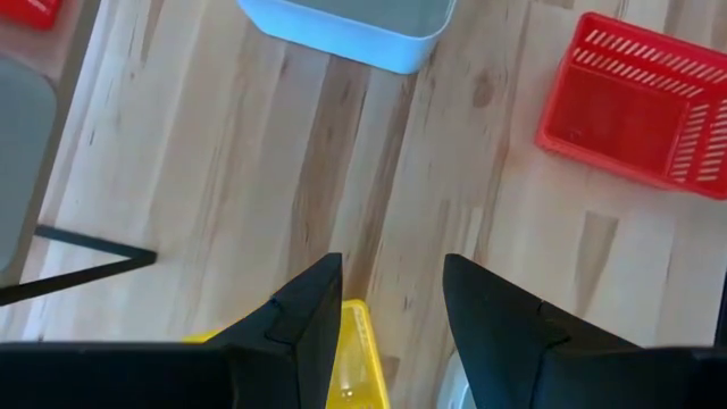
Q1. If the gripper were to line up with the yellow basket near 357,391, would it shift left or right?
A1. Left

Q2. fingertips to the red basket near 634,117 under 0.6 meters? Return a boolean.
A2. True

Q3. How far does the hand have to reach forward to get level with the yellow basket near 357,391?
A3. 6.5 inches

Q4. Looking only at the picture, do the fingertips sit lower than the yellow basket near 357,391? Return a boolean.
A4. False

